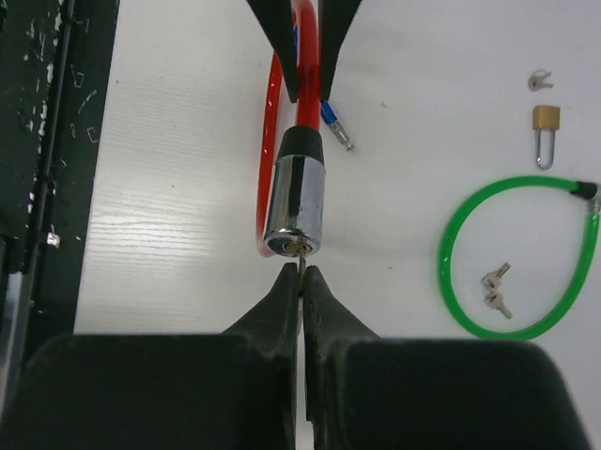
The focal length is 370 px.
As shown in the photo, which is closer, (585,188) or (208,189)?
(208,189)

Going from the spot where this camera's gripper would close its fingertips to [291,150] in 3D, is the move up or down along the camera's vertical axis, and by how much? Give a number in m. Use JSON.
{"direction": "up", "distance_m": 0.054}

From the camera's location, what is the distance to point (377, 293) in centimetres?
38.4

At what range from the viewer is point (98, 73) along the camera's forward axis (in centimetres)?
33.9

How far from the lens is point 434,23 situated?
40.2cm

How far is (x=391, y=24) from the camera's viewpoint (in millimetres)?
390

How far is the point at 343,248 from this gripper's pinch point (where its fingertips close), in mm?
230

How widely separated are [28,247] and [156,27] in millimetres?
228

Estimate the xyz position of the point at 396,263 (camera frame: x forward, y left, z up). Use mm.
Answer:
(389, -98, -37)

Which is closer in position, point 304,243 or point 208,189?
point 304,243

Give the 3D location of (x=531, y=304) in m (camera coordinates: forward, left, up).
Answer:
(0.428, -0.268, -0.088)

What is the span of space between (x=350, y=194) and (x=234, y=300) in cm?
15.7

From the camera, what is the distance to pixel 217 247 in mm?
348

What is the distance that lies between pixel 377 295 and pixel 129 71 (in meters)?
0.323

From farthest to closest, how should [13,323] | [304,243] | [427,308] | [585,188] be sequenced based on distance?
[585,188], [427,308], [13,323], [304,243]

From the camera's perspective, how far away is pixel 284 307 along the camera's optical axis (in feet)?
0.324

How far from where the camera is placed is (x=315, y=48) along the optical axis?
0.674ft

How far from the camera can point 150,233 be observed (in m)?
0.335

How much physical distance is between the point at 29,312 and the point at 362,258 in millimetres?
314

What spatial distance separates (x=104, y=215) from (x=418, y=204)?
30.9 cm

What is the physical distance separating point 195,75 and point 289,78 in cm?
19.6

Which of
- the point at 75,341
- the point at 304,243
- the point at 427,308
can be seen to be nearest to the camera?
the point at 75,341

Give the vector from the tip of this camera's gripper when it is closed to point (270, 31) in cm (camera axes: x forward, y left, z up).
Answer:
(0.9, 1.4, 10.4)

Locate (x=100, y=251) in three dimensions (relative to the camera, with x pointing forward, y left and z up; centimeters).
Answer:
(32.6, 18.1, -2.0)

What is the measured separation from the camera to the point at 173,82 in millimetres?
341

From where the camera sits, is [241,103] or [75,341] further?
[241,103]

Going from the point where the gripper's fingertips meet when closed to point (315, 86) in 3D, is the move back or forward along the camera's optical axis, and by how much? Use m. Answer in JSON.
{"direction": "forward", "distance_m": 0.045}
